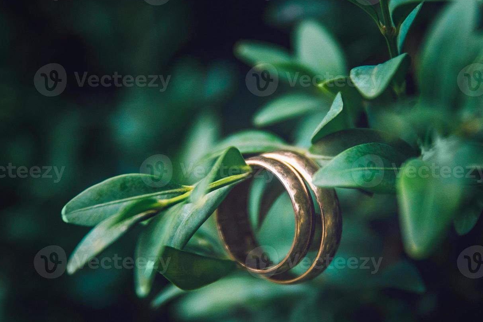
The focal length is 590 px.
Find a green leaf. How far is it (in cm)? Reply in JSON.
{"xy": [114, 198], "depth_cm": 9.2}
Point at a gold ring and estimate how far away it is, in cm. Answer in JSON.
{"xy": [325, 217], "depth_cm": 9.5}
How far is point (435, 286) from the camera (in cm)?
13.7
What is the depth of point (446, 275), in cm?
13.5
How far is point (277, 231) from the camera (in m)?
0.135
